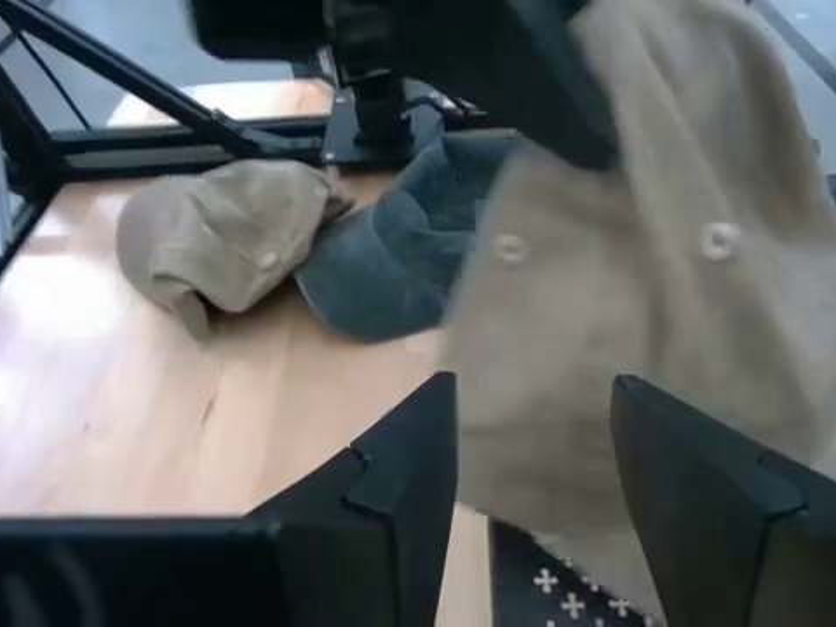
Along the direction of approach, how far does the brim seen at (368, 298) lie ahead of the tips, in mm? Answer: Roughly 320 millimeters.
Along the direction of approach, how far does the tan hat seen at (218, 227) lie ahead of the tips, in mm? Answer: Roughly 345 millimeters.
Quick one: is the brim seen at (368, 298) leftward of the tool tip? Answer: Yes.
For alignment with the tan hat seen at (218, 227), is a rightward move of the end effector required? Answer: No.
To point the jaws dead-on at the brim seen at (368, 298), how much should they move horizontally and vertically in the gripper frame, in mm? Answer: 95 millimeters left, then 90 millimeters down.
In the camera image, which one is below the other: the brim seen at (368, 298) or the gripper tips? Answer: The gripper tips.
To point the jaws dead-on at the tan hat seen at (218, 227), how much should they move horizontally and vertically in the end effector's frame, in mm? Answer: 216 millimeters left, then 39 millimeters down.
